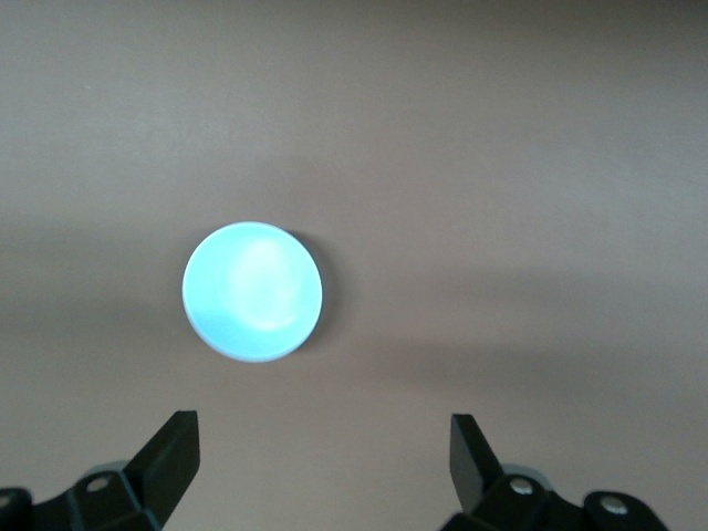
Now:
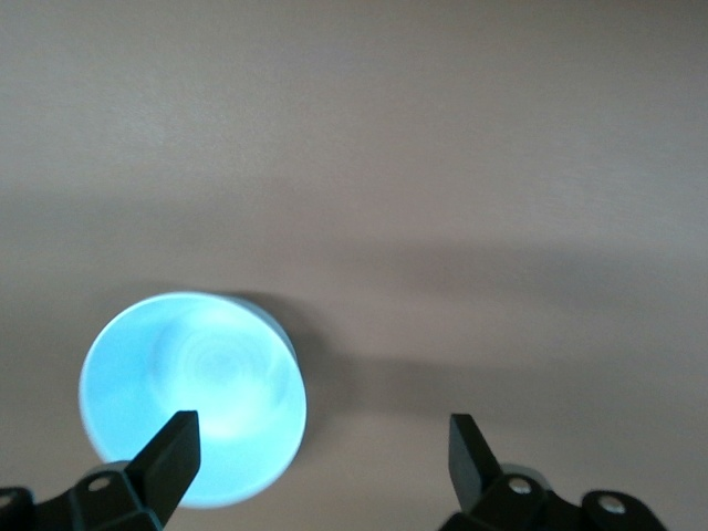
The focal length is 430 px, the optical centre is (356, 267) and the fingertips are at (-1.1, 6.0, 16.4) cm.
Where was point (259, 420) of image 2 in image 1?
[289, 315]
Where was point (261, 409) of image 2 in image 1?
[290, 308]
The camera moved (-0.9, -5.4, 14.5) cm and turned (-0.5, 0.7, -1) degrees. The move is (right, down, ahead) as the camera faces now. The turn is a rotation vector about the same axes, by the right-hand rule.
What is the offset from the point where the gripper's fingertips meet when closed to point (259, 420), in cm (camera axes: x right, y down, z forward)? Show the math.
Same point in image 1: (289, 315)
Lens distortion: small
With the camera's turn undone = (289, 315) rotated by (0.5, -0.7, 1) degrees = (283, 310)
Shift in y = 310 - 420 = -110 px
Pixels from centre = 310 - 267 = 43 px
Depth = (focal length · move down - pixels from centre · move ahead) / shift = (430 · (-5.4) - 43 · 14.5) / (-110) = (-2322 - 623.5) / (-110) = -2945.5 / (-110) = 26.8 cm
Right of the camera = (x - centre x) · depth / focal length = (259 - 356) · 26.8 / 430 = -6.0 cm
Down from the camera = (y - centre y) · depth / focal length = (420 - 267) · 26.8 / 430 = 9.5 cm
Offset = (right, down, depth) - fingertips = (-6.0, 9.5, 26.8) - (-1.1, 6.0, 16.4) = (-4.9, 3.5, 10.4) cm
Between the fingers? no
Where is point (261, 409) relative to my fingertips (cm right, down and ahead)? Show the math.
Same point in image 1: (290, 308)
Lens distortion: small
With the camera's turn undone = (290, 308) rotated by (0.5, -0.7, 1) degrees = (284, 303)
Shift in y = 303 - 409 = -106 px
Pixels from centre = 303 - 267 = 36 px
Depth = (focal length · move down - pixels from centre · move ahead) / shift = (430 · (-5.4) - 36 · 14.5) / (-106) = (-2322 - 522) / (-106) = -2844 / (-106) = 26.8 cm
Right of the camera ≈ -6.0 cm
Down from the camera ≈ 9.0 cm
Offset = (right, down, depth) - fingertips = (-6.0, 9.0, 26.8) - (-1.1, 6.0, 16.4) = (-4.9, 3.0, 10.4) cm
Between the fingers? no
